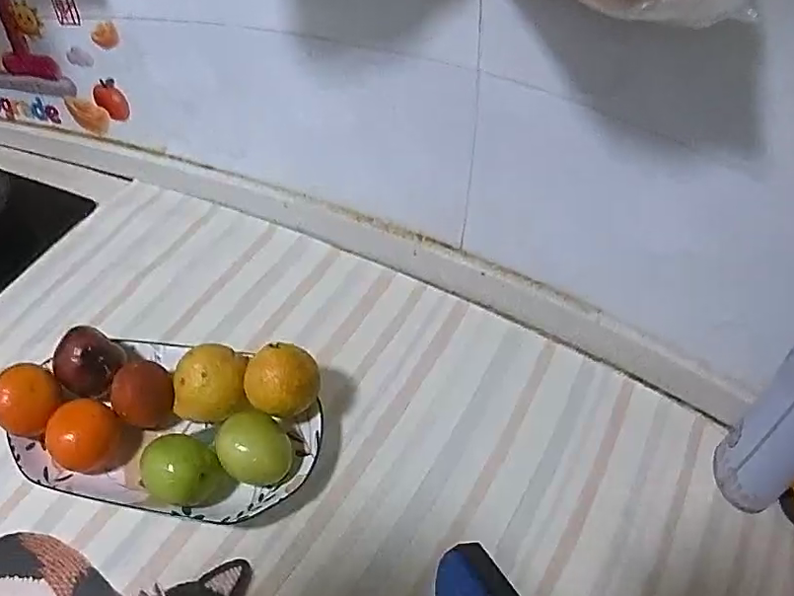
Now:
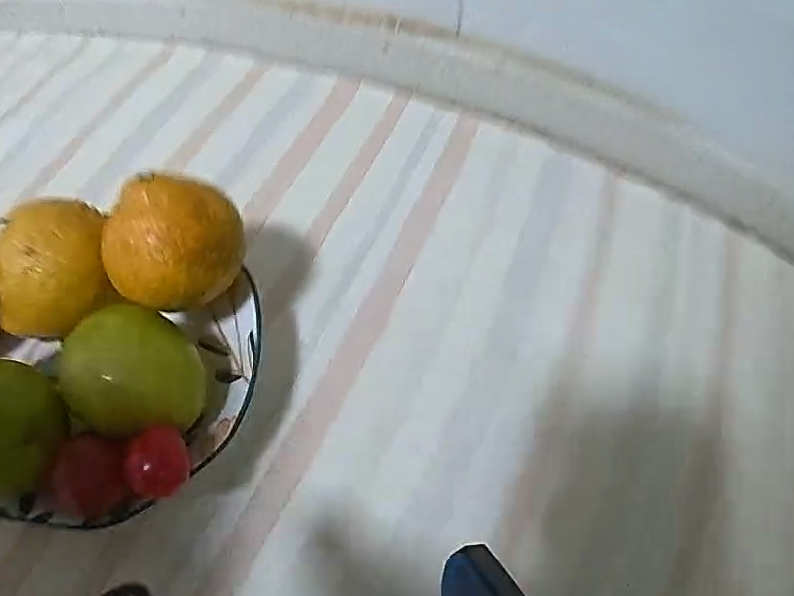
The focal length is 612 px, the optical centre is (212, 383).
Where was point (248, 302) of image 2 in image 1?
[317, 415]
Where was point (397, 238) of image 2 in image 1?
[405, 381]
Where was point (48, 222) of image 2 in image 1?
[216, 359]
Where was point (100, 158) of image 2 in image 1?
[228, 306]
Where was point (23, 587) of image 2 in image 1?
[177, 556]
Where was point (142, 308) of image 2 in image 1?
[263, 413]
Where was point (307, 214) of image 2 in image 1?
[355, 360]
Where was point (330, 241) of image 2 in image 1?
[367, 379]
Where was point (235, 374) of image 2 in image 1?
[306, 452]
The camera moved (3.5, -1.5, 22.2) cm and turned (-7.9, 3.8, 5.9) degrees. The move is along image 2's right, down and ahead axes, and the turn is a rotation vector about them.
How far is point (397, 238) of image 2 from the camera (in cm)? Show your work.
Same point in image 1: (405, 381)
Lens distortion: too large to triangulate
Depth by eye ≈ 29.6 cm
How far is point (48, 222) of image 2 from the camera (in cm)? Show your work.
Same point in image 1: (216, 359)
Lens distortion: too large to triangulate
Depth by eye ≈ 24.9 cm
